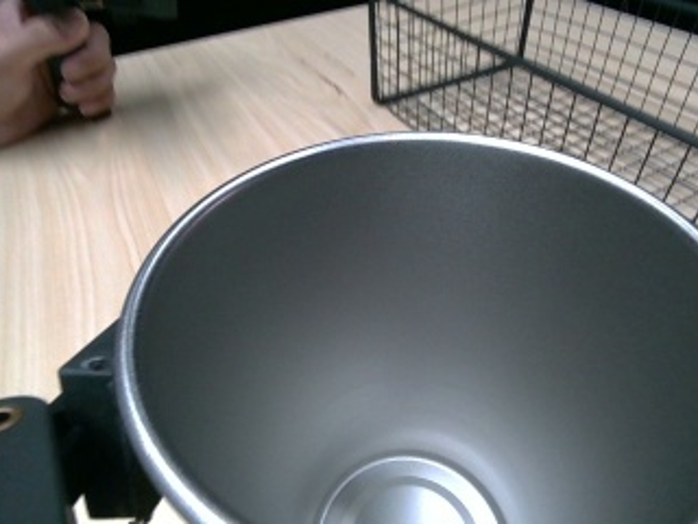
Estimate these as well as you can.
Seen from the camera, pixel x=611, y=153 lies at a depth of 29.5 cm.
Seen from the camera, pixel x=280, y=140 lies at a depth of 33.2 cm.
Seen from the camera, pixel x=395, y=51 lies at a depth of 44.9 cm.
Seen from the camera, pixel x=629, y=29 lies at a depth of 45.5 cm.
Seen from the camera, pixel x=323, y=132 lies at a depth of 33.9 cm.
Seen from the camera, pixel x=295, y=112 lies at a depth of 36.3 cm.
